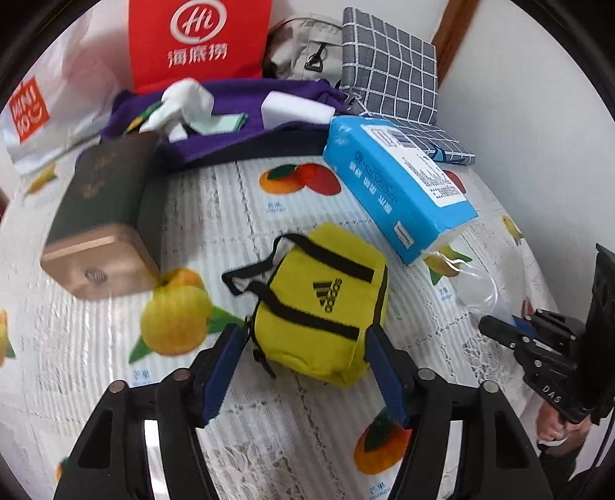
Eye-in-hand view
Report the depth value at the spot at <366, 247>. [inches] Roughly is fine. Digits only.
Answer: 7
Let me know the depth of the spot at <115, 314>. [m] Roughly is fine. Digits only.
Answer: 0.13
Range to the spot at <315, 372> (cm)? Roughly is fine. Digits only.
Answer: 12
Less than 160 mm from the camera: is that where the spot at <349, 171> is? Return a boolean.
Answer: false
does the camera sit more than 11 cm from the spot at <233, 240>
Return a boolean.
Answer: true
